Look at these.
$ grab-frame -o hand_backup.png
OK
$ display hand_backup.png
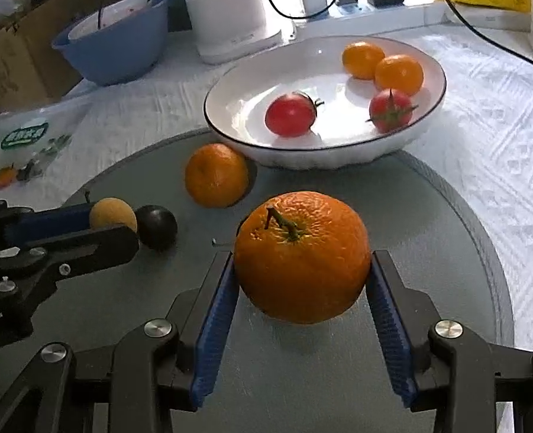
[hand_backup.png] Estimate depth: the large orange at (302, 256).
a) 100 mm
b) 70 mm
a
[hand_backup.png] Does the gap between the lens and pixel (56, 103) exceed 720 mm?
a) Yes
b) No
b
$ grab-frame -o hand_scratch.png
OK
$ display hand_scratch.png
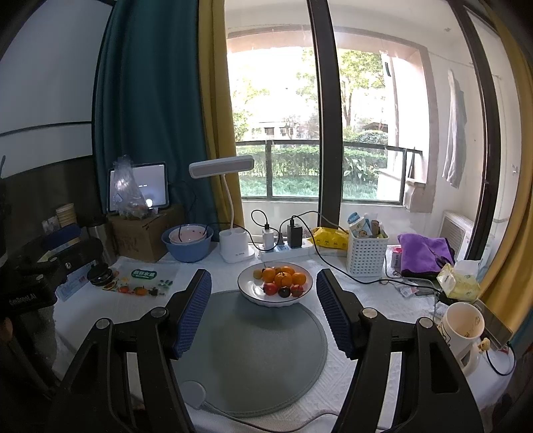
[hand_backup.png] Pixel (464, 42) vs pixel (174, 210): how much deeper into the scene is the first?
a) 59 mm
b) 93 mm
a
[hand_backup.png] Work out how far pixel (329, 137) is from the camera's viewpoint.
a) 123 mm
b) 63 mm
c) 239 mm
c
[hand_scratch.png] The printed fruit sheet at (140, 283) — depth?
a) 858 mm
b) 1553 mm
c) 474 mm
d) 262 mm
c
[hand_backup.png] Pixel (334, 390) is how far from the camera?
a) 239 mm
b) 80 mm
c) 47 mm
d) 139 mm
d
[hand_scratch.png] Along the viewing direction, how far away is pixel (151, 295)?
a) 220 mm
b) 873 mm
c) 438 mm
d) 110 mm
c
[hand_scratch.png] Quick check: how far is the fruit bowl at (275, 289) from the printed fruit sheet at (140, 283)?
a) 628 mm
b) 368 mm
b
